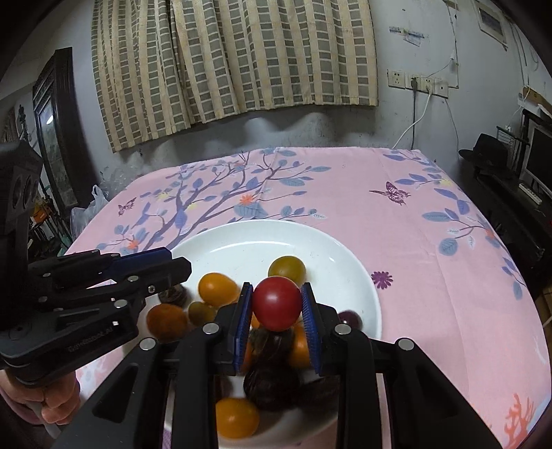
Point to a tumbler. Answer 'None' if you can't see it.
None
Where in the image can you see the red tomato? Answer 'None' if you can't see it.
(277,303)
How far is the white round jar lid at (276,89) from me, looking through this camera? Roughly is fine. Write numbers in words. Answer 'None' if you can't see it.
None
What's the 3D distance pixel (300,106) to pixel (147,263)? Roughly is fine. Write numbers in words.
Ninety-one centimetres
